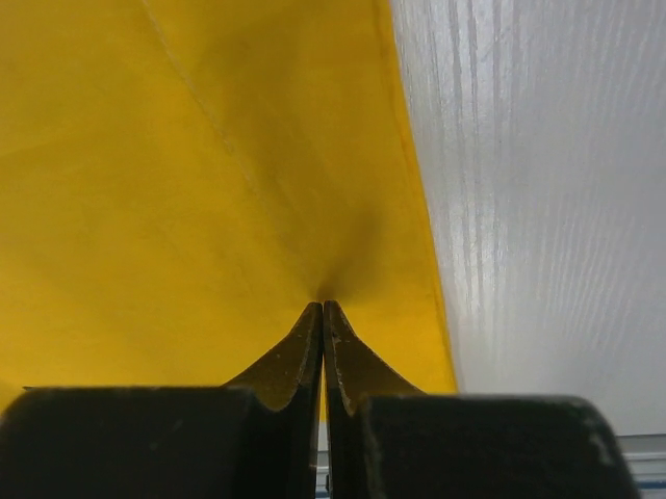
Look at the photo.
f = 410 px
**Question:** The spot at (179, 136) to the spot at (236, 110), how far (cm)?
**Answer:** I get 1.8 cm.

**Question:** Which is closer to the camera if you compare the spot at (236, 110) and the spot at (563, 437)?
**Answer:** The nearer one is the spot at (563, 437).

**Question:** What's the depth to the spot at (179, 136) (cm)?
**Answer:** Looks like 10.5 cm.

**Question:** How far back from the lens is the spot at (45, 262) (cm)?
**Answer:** The depth is 14.2 cm.

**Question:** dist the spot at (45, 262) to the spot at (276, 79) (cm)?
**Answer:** Roughly 10.9 cm in a straight line.

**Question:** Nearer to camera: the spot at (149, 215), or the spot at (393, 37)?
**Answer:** The closer one is the spot at (393, 37).

